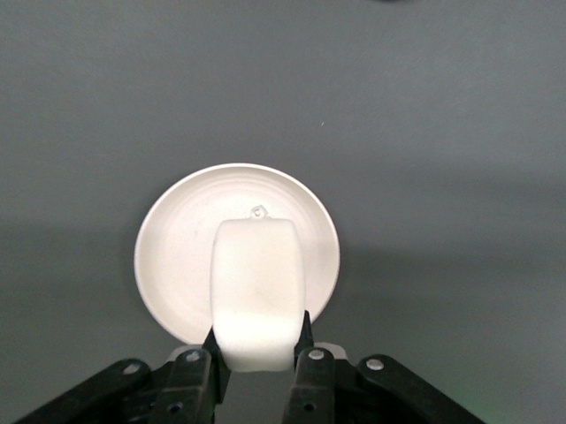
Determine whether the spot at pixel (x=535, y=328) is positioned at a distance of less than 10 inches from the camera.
no
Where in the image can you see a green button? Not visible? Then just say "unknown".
unknown
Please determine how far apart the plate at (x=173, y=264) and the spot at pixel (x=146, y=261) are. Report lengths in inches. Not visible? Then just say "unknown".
1.1 inches
